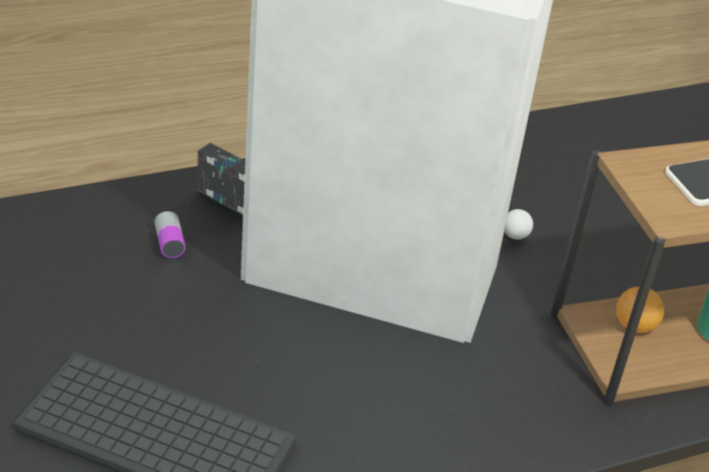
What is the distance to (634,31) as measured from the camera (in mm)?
4181

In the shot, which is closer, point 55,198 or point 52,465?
point 52,465

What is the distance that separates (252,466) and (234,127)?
221.7 centimetres

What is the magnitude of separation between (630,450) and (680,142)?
0.690 meters

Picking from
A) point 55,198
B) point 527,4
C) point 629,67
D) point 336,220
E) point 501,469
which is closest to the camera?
point 527,4

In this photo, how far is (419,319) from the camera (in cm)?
164.0

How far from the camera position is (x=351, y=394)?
1554mm

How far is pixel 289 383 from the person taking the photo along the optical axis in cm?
156.0

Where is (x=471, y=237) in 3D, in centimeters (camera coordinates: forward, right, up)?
(153.3, 14.2, -0.2)

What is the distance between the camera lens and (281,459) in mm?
1449

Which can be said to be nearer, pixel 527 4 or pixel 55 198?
pixel 527 4

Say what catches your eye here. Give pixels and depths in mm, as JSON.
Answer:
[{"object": "box", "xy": [221, 176], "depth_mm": 1786}, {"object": "ball", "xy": [518, 224], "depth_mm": 1786}]

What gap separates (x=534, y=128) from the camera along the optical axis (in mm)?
2037

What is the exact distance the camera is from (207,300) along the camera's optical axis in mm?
1661

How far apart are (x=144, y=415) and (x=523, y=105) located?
57.5cm

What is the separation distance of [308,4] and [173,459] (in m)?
0.535

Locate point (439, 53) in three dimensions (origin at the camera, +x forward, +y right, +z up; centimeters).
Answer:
(139.2, 9.3, 20.2)

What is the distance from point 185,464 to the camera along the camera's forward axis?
4.679 ft
